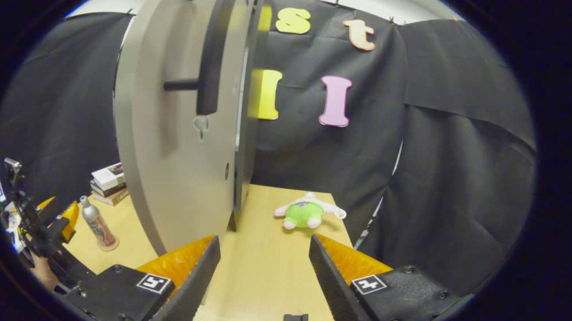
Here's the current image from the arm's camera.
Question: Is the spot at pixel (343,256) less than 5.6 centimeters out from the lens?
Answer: No

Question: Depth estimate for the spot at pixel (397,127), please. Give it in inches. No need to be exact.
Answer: I'd estimate 35 inches.

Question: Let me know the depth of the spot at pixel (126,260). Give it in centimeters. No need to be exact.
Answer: Its depth is about 28 centimeters.

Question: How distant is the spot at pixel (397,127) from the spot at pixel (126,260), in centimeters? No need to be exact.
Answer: approx 132 centimeters

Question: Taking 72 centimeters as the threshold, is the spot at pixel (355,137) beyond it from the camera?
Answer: Yes

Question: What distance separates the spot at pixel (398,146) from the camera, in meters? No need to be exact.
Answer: Looks like 0.91 meters.

